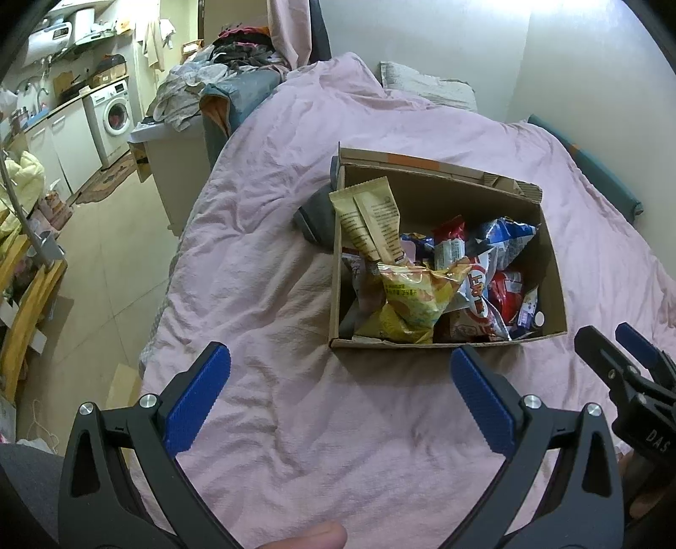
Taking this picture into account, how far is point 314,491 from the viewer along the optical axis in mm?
172

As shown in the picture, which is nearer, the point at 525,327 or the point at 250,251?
the point at 525,327

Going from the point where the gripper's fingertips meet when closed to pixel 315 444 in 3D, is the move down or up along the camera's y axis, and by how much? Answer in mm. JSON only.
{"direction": "down", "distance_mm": 128}

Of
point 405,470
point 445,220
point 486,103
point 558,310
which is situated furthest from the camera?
point 486,103

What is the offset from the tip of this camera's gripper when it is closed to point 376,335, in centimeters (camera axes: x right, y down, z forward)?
(3.3, 2.3, 9.8)

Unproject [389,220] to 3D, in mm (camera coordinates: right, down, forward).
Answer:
(47, -48, 237)

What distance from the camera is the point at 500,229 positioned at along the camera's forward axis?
27.9 cm

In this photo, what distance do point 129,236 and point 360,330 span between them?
54.86 inches

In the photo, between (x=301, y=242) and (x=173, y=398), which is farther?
(x=301, y=242)

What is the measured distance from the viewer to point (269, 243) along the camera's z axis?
36.9 cm

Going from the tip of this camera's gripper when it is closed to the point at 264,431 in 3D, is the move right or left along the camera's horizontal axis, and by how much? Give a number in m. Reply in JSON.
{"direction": "left", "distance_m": 0.072}

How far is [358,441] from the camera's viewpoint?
8.31 inches

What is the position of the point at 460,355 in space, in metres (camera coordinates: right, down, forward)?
(0.052, 0.036, 0.099)

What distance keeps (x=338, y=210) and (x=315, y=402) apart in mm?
186

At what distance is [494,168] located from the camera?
2.080 feet

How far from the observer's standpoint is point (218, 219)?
1.218ft

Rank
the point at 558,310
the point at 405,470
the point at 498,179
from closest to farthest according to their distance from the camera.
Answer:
the point at 405,470, the point at 558,310, the point at 498,179

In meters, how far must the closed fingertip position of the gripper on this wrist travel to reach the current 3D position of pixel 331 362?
0.148

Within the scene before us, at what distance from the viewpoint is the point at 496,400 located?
6.6cm

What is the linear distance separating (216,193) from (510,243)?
1.451 feet

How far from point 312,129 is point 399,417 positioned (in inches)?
24.07

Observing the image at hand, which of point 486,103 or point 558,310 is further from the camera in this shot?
point 486,103

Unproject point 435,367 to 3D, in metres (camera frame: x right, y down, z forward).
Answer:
(0.110, 0.109, 0.270)

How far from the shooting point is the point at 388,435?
21.7cm

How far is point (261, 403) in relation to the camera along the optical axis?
8.91 inches

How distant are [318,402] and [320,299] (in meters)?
0.127

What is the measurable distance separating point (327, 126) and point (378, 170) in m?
0.449
